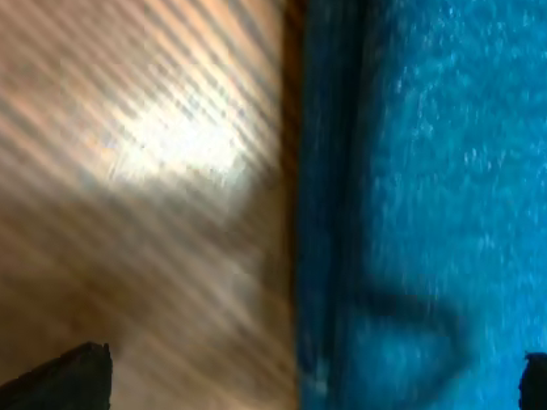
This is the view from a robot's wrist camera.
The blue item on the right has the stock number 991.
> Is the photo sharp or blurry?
Blurry
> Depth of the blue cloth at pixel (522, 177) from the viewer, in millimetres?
93
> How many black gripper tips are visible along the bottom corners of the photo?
Two
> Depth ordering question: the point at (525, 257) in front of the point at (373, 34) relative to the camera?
no
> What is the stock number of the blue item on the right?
The stock number of the blue item is 991.
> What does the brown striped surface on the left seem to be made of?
It seems to be made of wood or a wood-look material.
